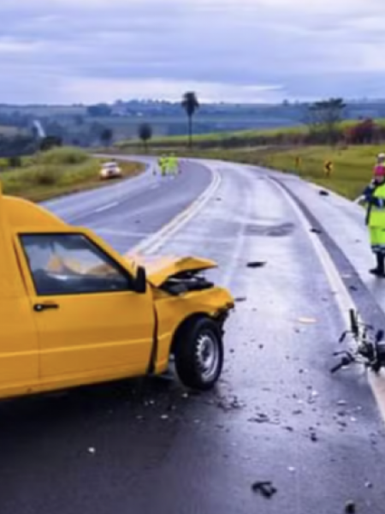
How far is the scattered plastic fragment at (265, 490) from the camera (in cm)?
495.3
